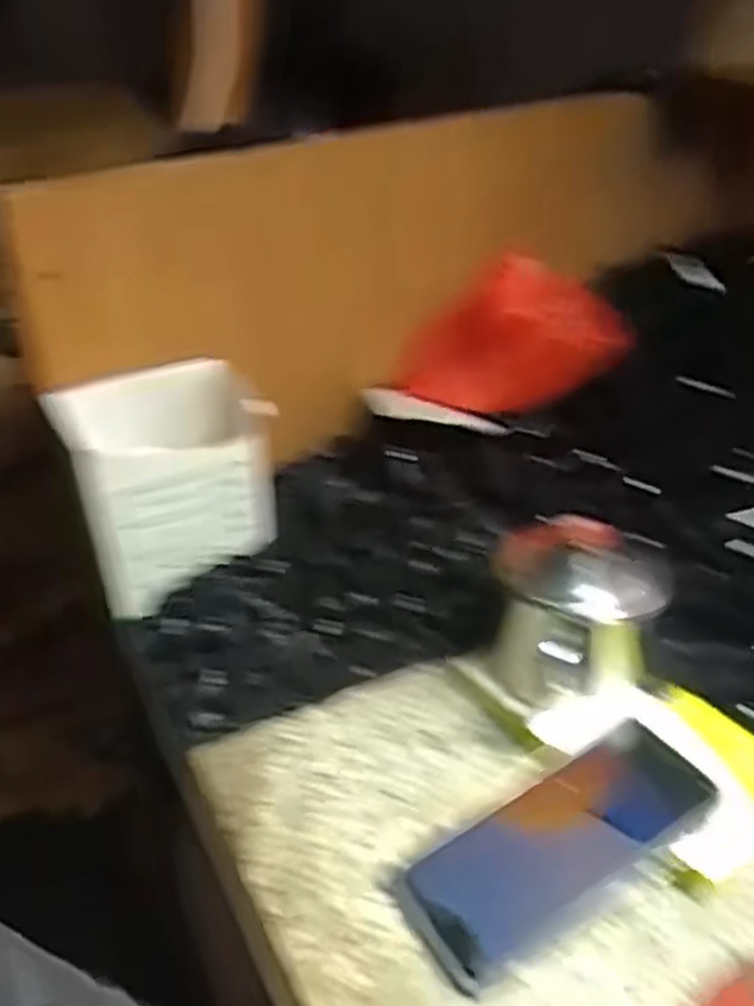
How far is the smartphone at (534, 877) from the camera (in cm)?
39.5
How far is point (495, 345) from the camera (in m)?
0.559
